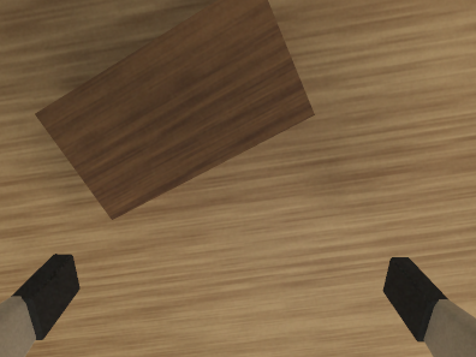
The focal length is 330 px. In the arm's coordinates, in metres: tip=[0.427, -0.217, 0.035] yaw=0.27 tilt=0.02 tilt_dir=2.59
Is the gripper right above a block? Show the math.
Block: pixel (180, 103)
Where the gripper would land: (234, 223)
Gap right in the picture ≈ -0.017 m
Gap up in the picture ≈ 0.052 m
Picture right, in the arm's axes = (cos(yaw), sin(yaw)) = (cos(0.27), sin(0.27)) = (0.964, 0.267)
Picture up, in the arm's axes = (-sin(yaw), cos(yaw)) = (-0.267, 0.964)
Move = gap right × picture right + gap up × picture up = -0.017 × (0.964, 0.267) + 0.052 × (-0.267, 0.964) = (-0.030, 0.046) m
New position = tip + move = (0.427, -0.217) + (-0.030, 0.046) = (0.397, -0.171) m
Distance to move = √((-0.030)² + 0.046²) = 0.055 m
Lined up (within 0.02 m)? 0.055 ≥ 0.02, so no
